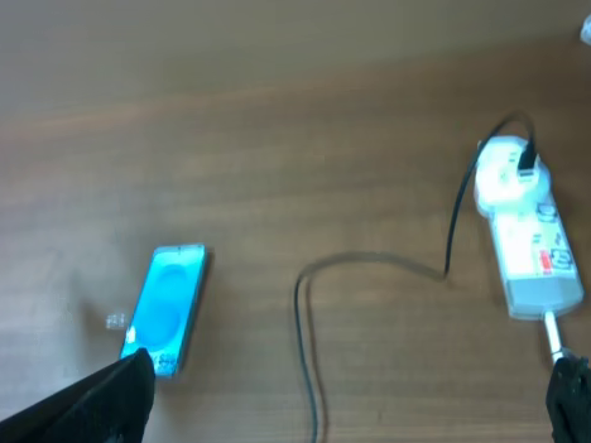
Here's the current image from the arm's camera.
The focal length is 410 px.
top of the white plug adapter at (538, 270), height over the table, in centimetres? 5.9
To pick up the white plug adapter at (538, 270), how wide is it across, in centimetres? 7.0
